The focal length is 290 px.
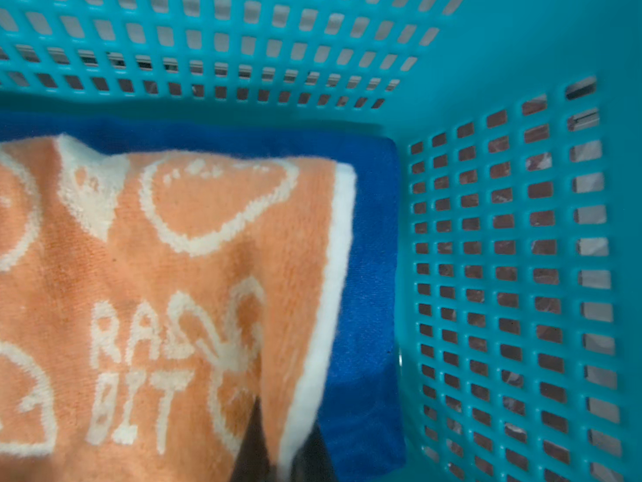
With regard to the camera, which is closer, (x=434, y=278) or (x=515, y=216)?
(x=515, y=216)

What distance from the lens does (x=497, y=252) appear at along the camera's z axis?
0.146 metres

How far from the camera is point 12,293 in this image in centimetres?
8.8

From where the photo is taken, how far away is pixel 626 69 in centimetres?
11.0

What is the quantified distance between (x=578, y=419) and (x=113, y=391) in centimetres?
17.2

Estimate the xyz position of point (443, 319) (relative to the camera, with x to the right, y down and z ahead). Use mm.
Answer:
(62, 38, 165)

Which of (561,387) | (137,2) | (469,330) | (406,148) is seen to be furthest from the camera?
(406,148)

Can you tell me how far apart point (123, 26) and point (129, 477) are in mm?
154

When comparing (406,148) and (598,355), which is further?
(406,148)

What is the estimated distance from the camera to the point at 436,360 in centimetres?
16.9

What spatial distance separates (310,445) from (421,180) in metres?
0.140

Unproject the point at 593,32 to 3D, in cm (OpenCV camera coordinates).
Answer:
(9.2, -6.7, 11.5)

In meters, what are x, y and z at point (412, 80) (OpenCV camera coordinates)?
(0.043, -0.074, 0.151)

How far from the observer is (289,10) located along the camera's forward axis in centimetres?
10.6

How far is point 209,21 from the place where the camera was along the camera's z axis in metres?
0.101

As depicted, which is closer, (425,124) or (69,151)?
(69,151)

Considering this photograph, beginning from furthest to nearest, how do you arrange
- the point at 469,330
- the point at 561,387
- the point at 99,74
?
the point at 469,330 > the point at 561,387 > the point at 99,74

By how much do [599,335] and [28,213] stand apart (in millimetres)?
204

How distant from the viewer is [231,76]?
0.413 feet

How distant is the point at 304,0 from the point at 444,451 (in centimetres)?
20.5

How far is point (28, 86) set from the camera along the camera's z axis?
10.8cm

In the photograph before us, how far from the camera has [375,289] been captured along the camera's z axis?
0.556 ft

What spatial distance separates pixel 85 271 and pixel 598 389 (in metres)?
0.187
